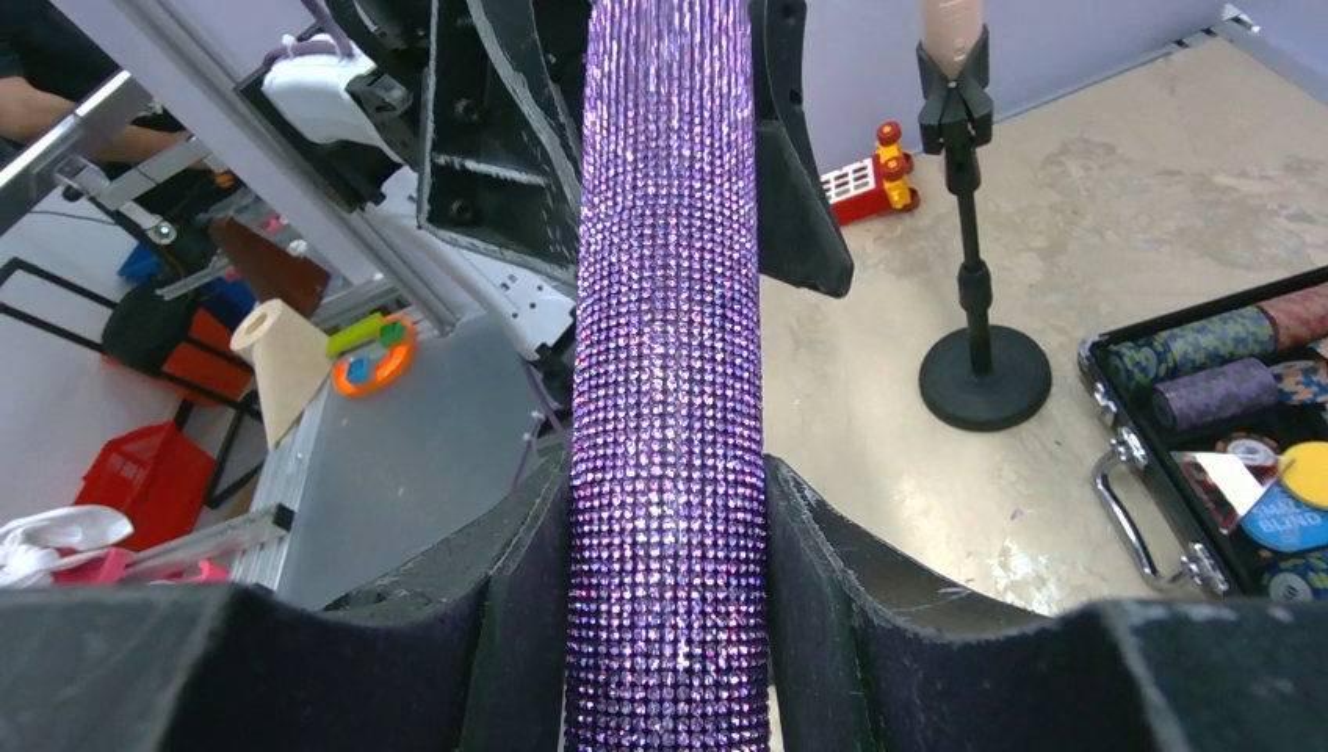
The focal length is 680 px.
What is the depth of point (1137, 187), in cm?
66.7
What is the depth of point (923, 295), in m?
0.69
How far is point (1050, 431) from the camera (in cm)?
56.3
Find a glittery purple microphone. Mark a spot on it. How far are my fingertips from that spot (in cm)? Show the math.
Where the fingertips would meet: at (667, 506), depth ≈ 14.8 cm
Glittery purple microphone: at (671, 290), depth ≈ 12.7 cm
Forward = object depth - fingertip depth = 12.7 - 14.8 = -2.1 cm
Right of the fingertips ≈ 0.1 cm
Down from the fingertips ≈ -4.4 cm
Distance = sqrt(forward^2 + right^2 + down^2) = sqrt((-2.1)^2 + 0.1^2 + (-4.4)^2) = 4.9 cm
